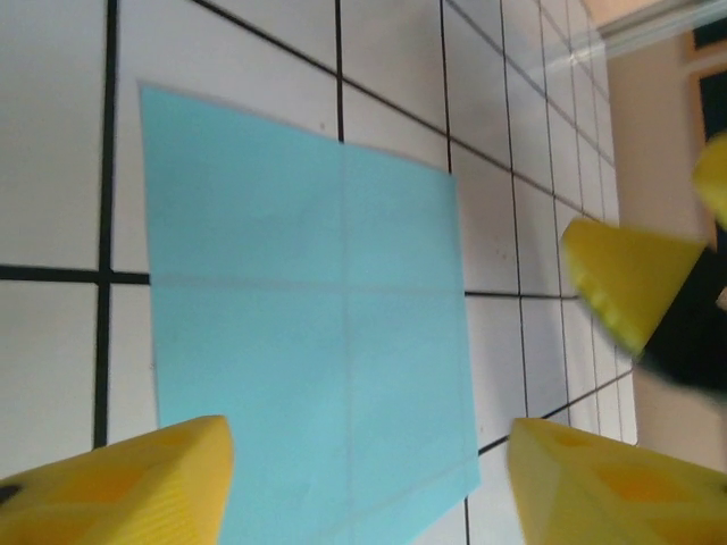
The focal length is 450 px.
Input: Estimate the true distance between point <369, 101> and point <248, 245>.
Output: 11 centimeters.
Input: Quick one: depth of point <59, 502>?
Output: 6 centimeters.
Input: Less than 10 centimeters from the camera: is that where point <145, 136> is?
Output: No.
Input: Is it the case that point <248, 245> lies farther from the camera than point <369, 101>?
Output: No.
